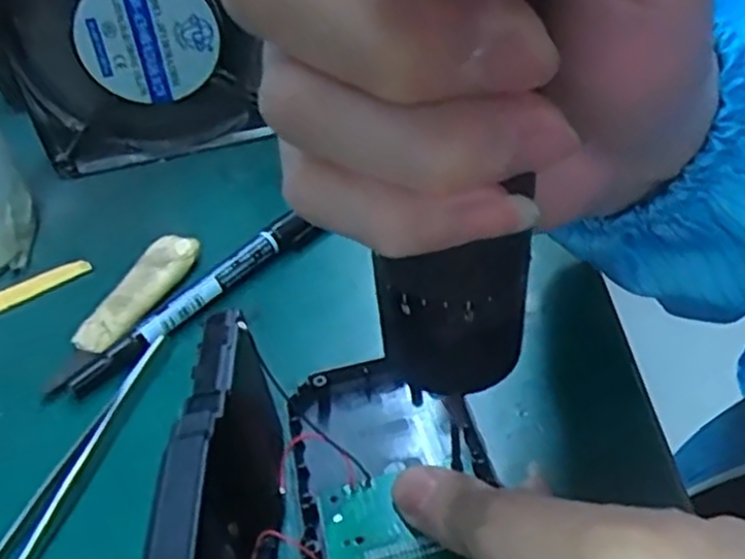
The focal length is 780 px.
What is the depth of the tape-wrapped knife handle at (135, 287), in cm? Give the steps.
Edges: (77, 351), (192, 237)
Physical size: about 6.1 cm
Size in the image = sqrt((192 - 77)^2 + (351 - 237)^2) = 162 px
Depth = focal length * physical size / size in the image = 780 * 6.1 / 162 = 29.4 cm
